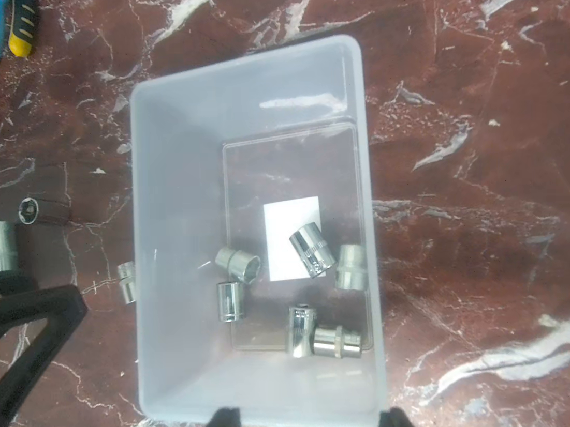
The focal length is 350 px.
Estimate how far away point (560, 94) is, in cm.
18.4
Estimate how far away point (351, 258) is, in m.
0.190
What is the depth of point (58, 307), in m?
0.150
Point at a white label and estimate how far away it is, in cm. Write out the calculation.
Location: (292, 216)
Opposite edges: (290, 200), (296, 278)
Size in pixels = sqrt((296 - 290)^2 + (278 - 200)^2) = 78 px
Real size: about 4.5 cm
Distance = focal length * real size / size in pixels = 350 * 4.5 / 78 = 20.2 cm
